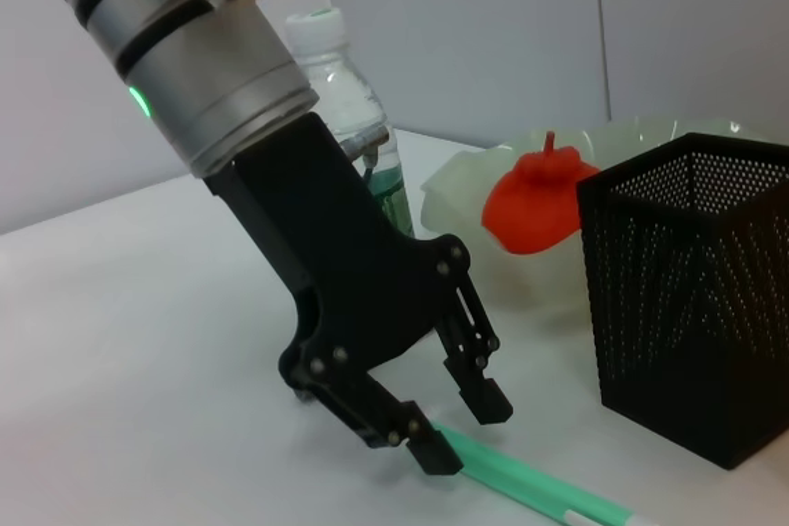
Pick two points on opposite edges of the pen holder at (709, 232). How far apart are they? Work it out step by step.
Physical size ≈ 13.6 cm
Edges: (707, 135), (707, 457)
Size in the image = 457 - 135 = 322 px
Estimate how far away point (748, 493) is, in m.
0.318
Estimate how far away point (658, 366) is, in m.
0.339
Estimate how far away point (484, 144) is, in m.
0.791
